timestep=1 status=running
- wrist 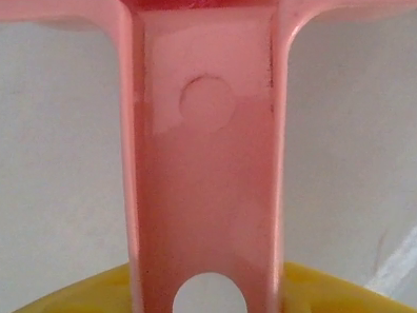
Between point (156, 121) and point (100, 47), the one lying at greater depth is point (100, 47).
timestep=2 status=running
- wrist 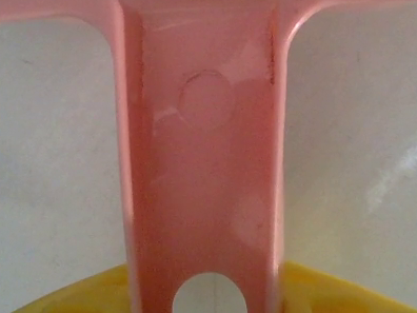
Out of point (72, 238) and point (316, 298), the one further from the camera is point (72, 238).
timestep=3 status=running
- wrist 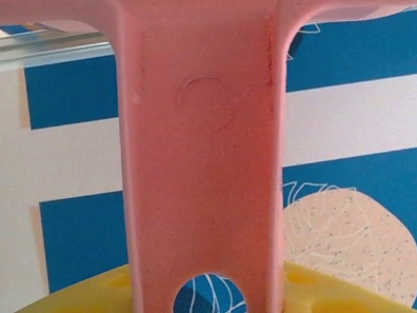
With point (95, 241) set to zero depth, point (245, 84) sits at -0.561 metres.
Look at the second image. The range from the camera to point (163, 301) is 0.078 metres.
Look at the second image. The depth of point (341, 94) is 0.094 metres.
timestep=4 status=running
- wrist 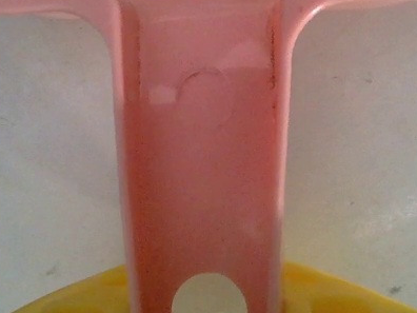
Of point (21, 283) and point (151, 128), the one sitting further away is point (21, 283).
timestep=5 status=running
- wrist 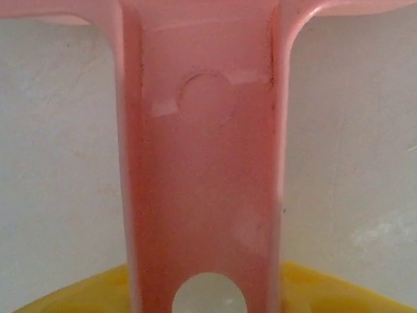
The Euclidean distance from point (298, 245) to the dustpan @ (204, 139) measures 0.053 metres.
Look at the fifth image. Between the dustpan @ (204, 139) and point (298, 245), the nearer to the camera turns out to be the dustpan @ (204, 139).
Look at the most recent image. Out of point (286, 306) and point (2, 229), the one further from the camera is point (2, 229).
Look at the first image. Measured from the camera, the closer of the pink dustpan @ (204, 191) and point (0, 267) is the pink dustpan @ (204, 191).
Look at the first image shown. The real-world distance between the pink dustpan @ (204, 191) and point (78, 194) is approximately 0.103 metres.
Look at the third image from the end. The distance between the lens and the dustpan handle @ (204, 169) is 0.073 metres.
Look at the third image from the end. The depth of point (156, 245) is 0.075 metres.
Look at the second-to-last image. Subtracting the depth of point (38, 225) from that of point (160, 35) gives -0.036 metres.
